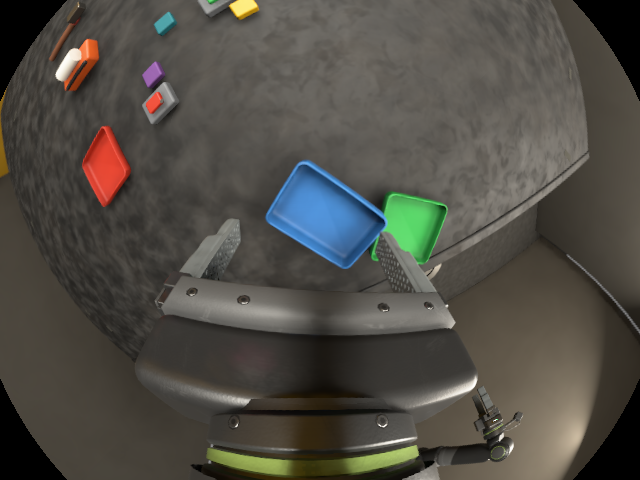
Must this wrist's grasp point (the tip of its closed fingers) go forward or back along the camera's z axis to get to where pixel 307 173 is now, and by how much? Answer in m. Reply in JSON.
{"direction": "forward", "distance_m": 0.085}

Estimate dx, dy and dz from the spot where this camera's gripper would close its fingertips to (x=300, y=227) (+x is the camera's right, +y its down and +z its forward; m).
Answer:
(-0.018, -0.014, 0.120)

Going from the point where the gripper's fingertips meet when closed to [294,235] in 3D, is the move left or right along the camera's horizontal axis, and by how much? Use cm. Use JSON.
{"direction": "left", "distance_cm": 2.4}

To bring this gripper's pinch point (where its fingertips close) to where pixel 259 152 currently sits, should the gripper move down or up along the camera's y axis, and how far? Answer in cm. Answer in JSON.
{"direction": "up", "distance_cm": 10.6}

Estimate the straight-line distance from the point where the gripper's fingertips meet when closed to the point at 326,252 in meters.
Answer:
0.123

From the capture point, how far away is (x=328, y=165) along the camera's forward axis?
9.97 inches

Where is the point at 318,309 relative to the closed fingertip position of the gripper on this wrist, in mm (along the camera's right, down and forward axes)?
(8, 27, -95)

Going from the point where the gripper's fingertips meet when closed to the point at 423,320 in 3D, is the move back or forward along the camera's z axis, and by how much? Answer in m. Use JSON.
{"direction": "back", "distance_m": 0.096}

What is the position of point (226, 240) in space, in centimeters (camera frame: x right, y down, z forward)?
(-6.1, 0.0, 12.8)

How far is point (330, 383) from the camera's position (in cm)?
4.5

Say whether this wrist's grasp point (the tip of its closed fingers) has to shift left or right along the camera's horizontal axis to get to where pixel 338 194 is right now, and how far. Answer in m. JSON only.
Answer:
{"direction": "right", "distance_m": 0.031}

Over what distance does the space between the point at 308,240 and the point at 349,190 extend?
0.088m

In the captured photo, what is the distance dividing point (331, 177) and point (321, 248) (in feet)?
0.323

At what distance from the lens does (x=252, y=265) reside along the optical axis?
1.047 ft

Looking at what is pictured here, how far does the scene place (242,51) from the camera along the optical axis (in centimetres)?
17.1

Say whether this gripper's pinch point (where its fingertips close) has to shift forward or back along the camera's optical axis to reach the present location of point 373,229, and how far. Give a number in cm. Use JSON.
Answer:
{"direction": "forward", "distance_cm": 10.8}

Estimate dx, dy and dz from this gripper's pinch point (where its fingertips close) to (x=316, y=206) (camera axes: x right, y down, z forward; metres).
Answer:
(0.004, -0.040, 0.105)

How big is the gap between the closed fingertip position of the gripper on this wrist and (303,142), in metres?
0.138

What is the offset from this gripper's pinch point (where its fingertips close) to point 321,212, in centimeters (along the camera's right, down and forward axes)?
(1.0, -3.3, 10.8)

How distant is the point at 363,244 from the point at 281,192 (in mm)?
125
